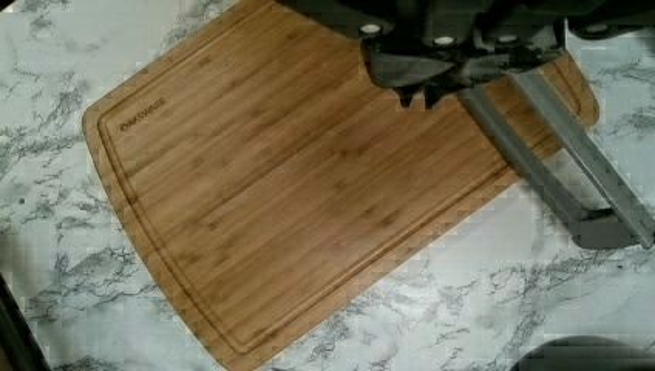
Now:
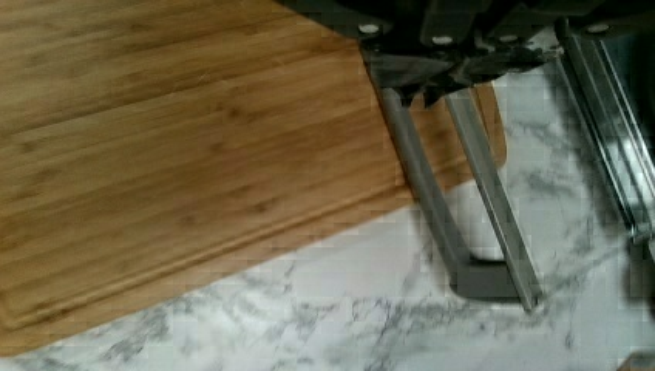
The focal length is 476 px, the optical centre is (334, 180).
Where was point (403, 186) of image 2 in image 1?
[505, 167]
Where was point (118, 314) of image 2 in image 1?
[309, 328]
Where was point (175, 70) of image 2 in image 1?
[291, 135]
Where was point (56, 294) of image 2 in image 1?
[264, 323]
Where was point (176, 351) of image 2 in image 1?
[359, 343]
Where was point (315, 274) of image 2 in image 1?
[449, 260]
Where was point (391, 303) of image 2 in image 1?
[525, 267]
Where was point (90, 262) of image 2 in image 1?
[279, 295]
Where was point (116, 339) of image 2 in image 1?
[314, 344]
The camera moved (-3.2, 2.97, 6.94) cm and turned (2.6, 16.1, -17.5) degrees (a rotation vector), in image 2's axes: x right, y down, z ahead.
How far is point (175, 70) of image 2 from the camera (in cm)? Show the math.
Match in image 1: (291, 135)
Lens distortion: small
Corrected for the turn = (291, 135) rotated by (-2.6, -16.1, 17.5) degrees = (165, 122)
Disparity in y = 122 - 70 = 52 px
Pixels from centre = 122 - 180 = -58 px
Depth = (focal length × move down - pixels from centre × move ahead) / disparity = (476 × 2.97 - (-58) × 6.94) / 52 = (1413.72 - (-402.52)) / 52 = 1816.24 / 52 = 34.9 cm
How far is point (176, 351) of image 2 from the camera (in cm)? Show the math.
Match in image 1: (359, 343)
Lens distortion: small
Corrected for the turn = (359, 343) rotated by (-2.6, -16.1, 17.5) degrees = (167, 353)
Disparity in x = 167 - 176 = -9 px, too small to triangulate
Depth ≈ 33.0 cm
